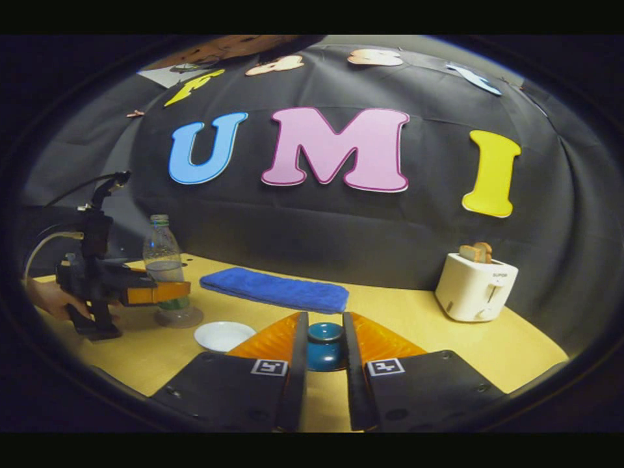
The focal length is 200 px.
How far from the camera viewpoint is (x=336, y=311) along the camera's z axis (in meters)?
0.356

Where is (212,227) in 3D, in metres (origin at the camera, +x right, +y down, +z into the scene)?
(-0.337, -0.033, 0.605)

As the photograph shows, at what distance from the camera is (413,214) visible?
0.453 meters

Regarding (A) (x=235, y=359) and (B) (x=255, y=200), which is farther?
(B) (x=255, y=200)

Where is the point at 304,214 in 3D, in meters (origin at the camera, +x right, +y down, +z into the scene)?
(-0.020, -0.059, 0.518)

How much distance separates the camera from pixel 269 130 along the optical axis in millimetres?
489

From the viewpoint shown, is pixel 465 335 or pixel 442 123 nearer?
pixel 465 335

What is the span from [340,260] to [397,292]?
0.190 meters

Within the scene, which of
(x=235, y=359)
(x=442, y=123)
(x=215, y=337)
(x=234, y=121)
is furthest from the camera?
(x=234, y=121)

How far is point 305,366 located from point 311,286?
416 millimetres

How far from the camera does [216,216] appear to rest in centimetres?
59.1

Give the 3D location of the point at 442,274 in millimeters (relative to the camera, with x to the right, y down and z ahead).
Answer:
(351, 117, 432)

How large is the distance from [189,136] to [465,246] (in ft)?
3.291

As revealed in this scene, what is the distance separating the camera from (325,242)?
52.2 centimetres

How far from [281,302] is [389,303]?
251mm

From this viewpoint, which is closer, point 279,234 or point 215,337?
point 215,337

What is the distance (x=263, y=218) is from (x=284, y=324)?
466 millimetres

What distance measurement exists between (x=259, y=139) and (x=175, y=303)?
0.518 meters

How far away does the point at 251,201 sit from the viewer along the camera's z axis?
54.7 centimetres

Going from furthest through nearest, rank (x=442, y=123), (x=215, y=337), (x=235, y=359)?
(x=442, y=123) > (x=215, y=337) > (x=235, y=359)

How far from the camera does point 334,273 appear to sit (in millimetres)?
539

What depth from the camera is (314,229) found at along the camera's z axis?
1.712 feet

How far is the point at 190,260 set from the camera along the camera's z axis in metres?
0.612
